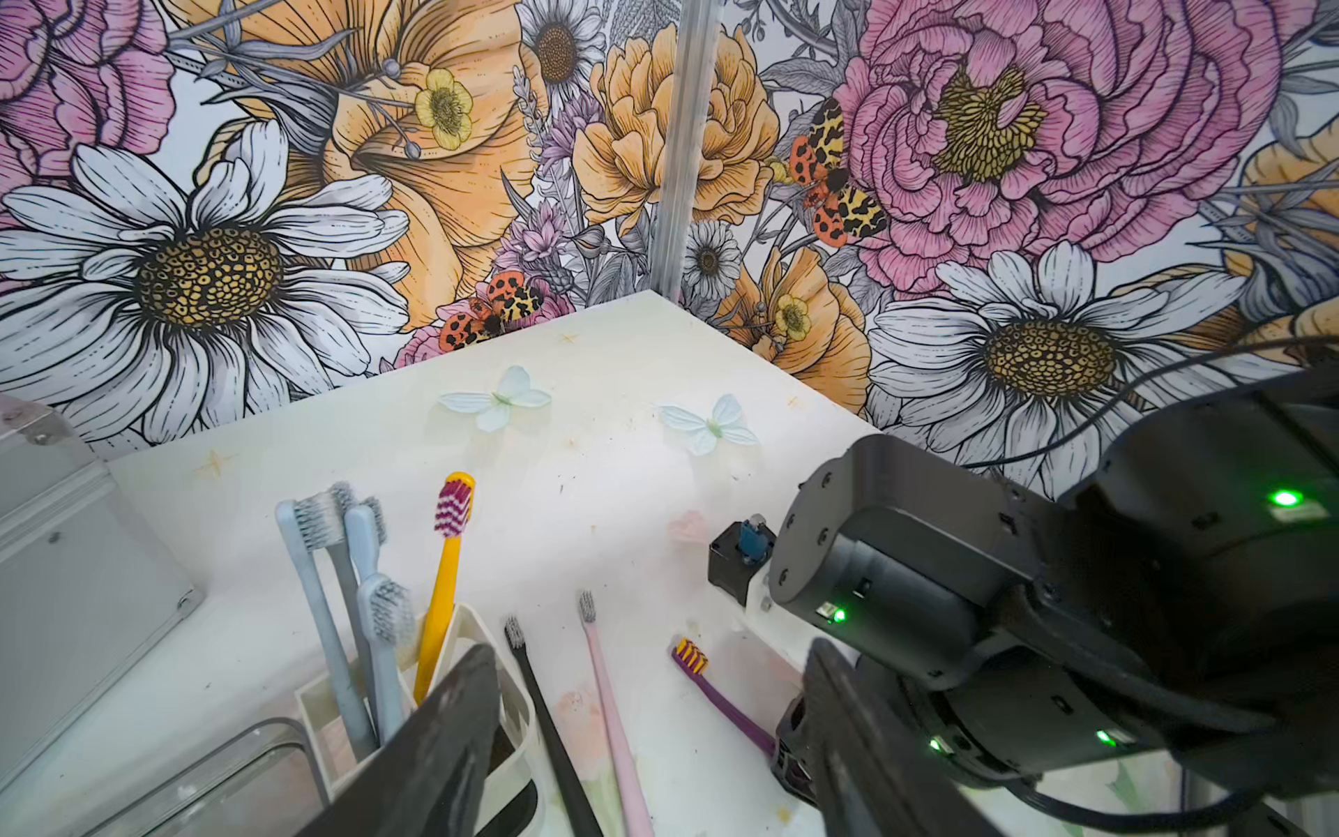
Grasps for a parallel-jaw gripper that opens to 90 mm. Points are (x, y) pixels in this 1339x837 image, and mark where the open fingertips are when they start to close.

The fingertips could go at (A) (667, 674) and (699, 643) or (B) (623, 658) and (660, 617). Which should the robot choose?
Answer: A

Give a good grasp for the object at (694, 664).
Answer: [[673, 688], [704, 644]]

